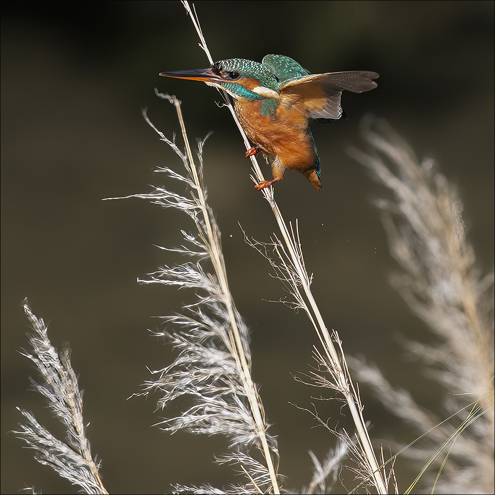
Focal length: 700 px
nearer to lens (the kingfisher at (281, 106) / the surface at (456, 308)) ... kingfisher at (281, 106)
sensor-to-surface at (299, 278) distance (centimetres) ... 42.2
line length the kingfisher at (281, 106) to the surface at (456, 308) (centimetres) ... 24.2
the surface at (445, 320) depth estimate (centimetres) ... 55.9
